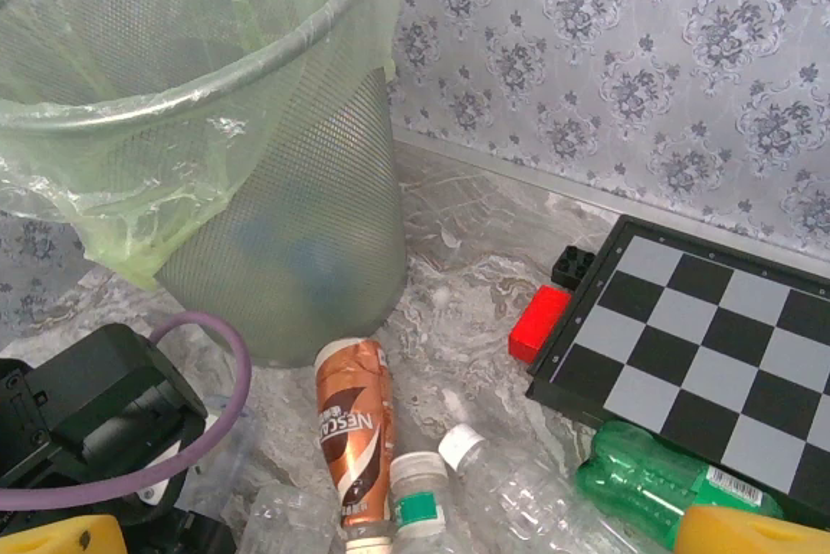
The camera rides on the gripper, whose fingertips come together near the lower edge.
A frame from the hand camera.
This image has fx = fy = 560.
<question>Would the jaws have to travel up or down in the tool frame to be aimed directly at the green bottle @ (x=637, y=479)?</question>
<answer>Down</answer>
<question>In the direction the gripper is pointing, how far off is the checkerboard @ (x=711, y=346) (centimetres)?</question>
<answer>29.1 centimetres</answer>
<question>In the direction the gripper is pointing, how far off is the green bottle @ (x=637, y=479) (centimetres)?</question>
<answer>20.7 centimetres</answer>
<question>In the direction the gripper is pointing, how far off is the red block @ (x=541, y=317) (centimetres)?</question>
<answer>34.5 centimetres</answer>
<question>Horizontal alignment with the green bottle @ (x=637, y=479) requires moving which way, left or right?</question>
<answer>Right</answer>
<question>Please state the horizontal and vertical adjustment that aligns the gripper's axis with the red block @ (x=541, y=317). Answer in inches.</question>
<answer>Right 4.7 inches and down 4.6 inches</answer>
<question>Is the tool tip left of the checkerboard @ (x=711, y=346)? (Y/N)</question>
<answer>Y</answer>
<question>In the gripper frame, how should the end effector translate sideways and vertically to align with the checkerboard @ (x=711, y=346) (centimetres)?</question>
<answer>Right 23.1 centimetres and down 11.5 centimetres</answer>
